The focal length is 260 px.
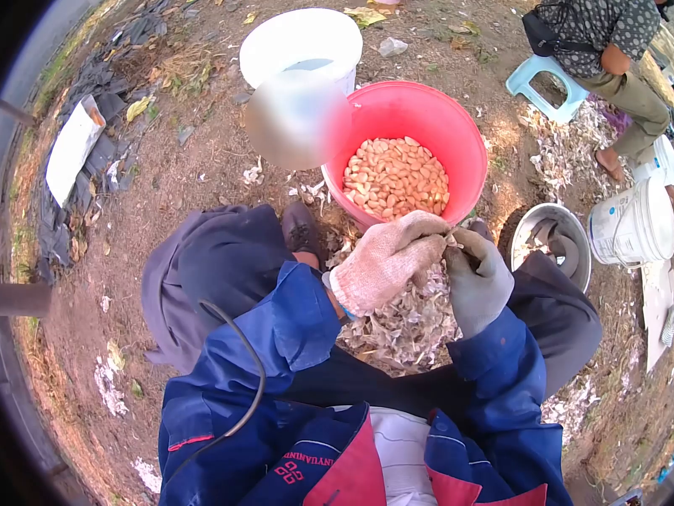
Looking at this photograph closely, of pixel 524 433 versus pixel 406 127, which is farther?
pixel 406 127

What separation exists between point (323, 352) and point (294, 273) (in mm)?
106

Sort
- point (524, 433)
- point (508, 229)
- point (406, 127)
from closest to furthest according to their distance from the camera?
point (524, 433), point (406, 127), point (508, 229)

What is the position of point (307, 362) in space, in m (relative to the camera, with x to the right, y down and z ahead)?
(-0.040, 0.139, 0.310)

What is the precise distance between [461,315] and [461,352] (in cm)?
6.5

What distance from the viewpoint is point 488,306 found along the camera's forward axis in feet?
0.854

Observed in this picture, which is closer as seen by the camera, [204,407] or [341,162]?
[204,407]

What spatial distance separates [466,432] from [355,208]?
0.402m

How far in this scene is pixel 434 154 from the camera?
600mm

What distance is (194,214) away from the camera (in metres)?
0.758

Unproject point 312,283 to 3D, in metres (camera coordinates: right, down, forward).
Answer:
(-0.028, 0.035, 0.300)

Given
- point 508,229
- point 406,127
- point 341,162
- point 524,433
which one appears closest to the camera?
point 524,433

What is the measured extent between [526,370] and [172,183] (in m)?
1.119

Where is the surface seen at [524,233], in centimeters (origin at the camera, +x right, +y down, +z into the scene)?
(60.2, -5.8, 68.1)

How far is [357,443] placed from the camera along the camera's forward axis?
203mm

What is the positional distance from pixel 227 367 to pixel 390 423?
222 mm

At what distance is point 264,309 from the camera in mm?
301

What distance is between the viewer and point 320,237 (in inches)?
30.68

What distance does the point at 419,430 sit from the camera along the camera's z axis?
29.6 cm

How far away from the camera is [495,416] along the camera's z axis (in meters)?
0.256

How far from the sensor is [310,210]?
0.768 meters

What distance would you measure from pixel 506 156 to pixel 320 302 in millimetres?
831
